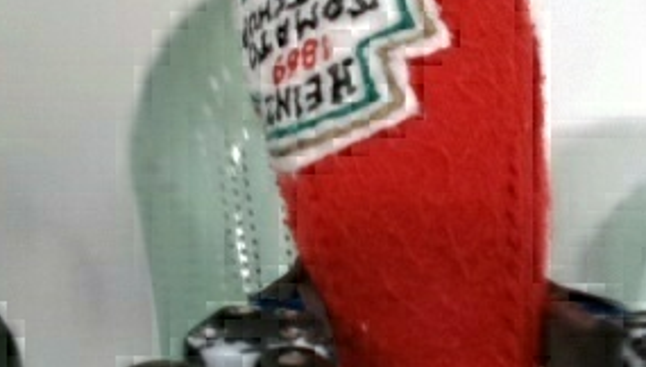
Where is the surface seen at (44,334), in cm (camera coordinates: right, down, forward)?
(-14.2, 7.7, 35.1)

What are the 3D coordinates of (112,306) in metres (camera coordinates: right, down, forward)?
(-0.108, 0.063, 0.354)

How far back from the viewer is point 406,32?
0.141 m

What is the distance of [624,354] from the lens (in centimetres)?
12.5

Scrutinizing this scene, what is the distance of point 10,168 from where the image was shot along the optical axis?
0.344 meters

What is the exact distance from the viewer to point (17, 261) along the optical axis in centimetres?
34.8

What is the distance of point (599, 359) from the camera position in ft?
0.436

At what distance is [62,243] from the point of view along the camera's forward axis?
351 millimetres

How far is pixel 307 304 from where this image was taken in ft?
0.457

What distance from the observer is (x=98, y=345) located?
0.355 m

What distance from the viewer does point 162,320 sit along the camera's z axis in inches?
13.87
